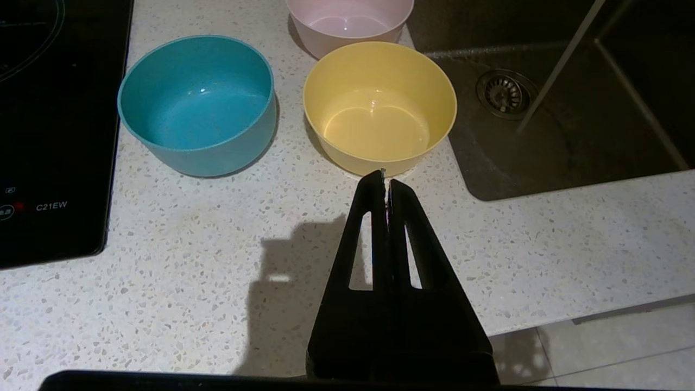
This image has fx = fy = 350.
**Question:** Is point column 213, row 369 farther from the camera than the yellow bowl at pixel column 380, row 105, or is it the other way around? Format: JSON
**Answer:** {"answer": "yellow bowl at pixel column 380, row 105"}

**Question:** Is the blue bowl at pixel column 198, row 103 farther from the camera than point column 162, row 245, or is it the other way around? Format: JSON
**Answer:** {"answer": "blue bowl at pixel column 198, row 103"}

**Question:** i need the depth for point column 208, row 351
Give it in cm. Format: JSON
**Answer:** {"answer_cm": 24.6}

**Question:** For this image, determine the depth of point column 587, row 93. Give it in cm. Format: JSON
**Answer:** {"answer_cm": 38.1}

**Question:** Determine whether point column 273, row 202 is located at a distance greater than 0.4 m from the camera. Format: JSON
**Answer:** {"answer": false}

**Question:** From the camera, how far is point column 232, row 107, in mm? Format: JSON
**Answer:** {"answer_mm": 326}

